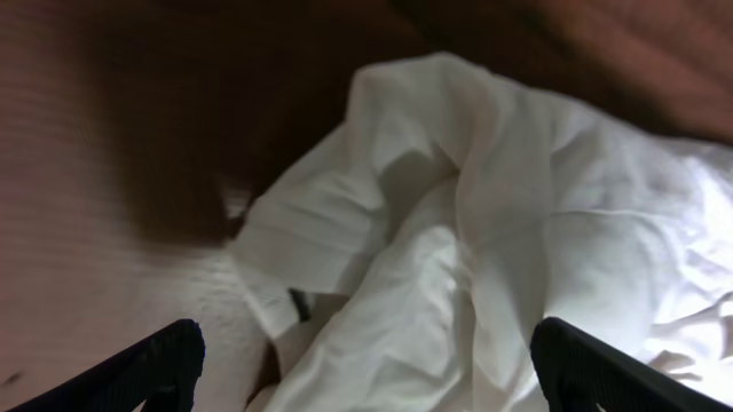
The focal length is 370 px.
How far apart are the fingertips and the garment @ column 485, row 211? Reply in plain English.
From the fingertips, the distance to the garment @ column 485, row 211 comes to 4.5 cm.
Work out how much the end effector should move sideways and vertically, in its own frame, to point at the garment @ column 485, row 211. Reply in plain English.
In gripper coordinates, pointing the fingers straight at the garment @ column 485, row 211 calls for a shift of 3.0 cm to the right and 2.9 cm up.
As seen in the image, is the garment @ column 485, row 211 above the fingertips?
Yes.
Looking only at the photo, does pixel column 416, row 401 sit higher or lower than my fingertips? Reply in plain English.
In the photo, pixel column 416, row 401 appears lower than the fingertips.
